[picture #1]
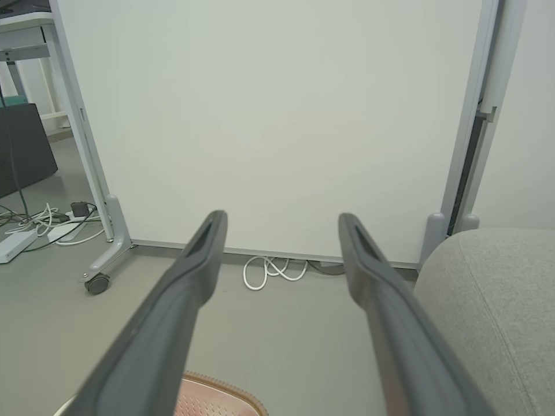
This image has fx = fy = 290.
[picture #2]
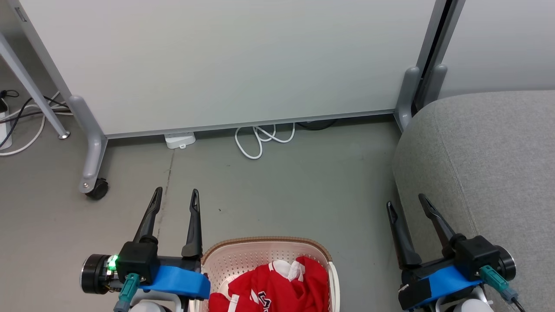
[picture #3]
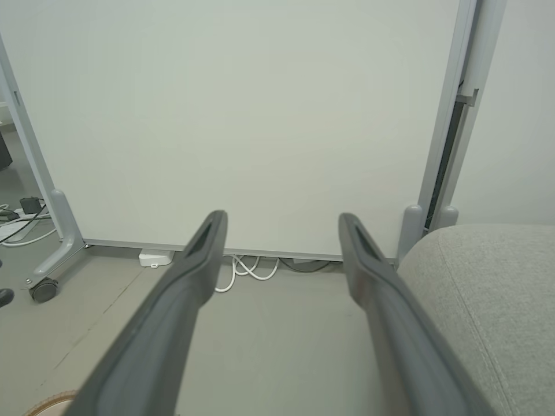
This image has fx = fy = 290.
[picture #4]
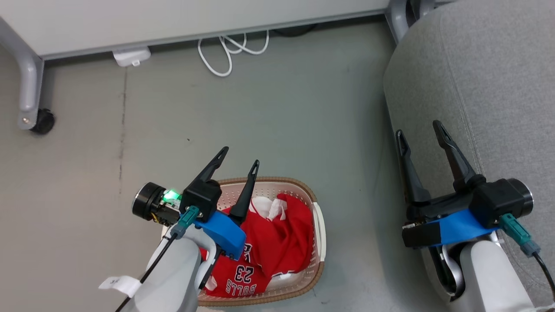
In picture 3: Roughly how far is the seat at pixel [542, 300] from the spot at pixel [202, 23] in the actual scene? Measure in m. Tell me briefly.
The distance is about 0.669 meters.
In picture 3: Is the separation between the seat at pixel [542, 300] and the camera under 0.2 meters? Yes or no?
no
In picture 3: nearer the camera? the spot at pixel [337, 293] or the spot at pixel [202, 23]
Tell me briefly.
That's the spot at pixel [202, 23].
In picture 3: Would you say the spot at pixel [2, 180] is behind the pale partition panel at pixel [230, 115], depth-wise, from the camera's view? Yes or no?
yes
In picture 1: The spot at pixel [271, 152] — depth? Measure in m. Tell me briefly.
Its depth is about 0.731 meters.
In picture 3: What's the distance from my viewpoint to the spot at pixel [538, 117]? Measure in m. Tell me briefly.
Estimated at 0.531 meters.
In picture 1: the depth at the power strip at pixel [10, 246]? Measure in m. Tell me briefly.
I'd say 1.065 meters.
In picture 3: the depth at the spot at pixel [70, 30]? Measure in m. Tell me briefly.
Around 0.588 meters.
